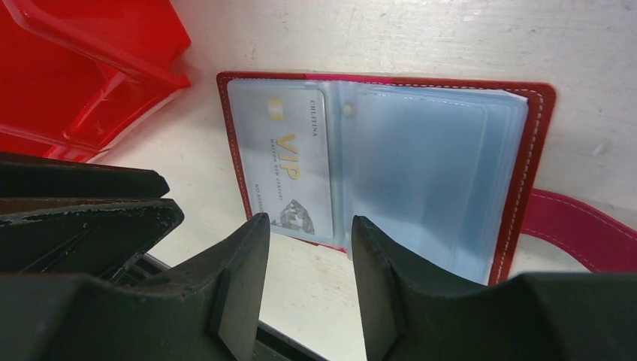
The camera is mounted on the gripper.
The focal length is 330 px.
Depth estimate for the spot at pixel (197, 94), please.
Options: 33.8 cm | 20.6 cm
20.6 cm
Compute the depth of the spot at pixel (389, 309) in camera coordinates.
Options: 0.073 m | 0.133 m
0.073 m
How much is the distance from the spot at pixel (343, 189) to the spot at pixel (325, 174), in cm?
1.3 cm
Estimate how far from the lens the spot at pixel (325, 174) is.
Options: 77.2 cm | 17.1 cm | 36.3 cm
17.1 cm
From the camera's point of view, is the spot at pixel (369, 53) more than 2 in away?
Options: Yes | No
Yes
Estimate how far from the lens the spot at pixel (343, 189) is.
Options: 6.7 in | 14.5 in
6.7 in
